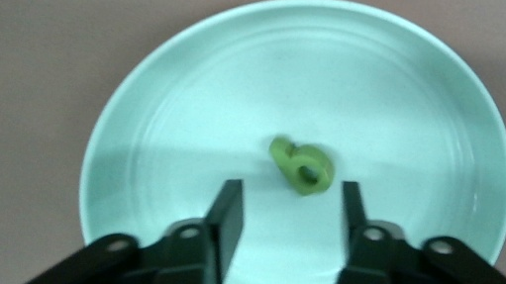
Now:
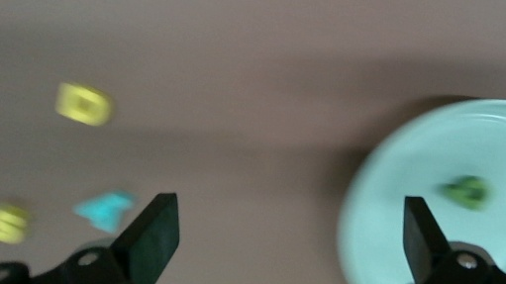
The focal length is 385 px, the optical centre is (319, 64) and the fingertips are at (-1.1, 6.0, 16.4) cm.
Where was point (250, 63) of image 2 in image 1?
out of view
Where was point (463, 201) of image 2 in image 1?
[297, 184]
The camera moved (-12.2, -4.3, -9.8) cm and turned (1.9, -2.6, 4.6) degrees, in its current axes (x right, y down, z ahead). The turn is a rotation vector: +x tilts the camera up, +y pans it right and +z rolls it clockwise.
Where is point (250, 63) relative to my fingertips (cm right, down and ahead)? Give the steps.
Same point in image 1: out of view, so can't triangulate
Depth by eye ≈ 27.2 cm
Right of the camera = (x - centre x) * depth / focal length = (250 - 319) * 27.2 / 385 = -4.9 cm
Down from the camera = (y - centre y) * depth / focal length = (63 - 64) * 27.2 / 385 = -0.1 cm
Offset = (right, down, depth) - fingertips = (-4.9, -0.1, 27.2) - (-1.1, 6.0, 16.4) = (-3.8, -6.1, 10.8) cm
Between the fingers? no
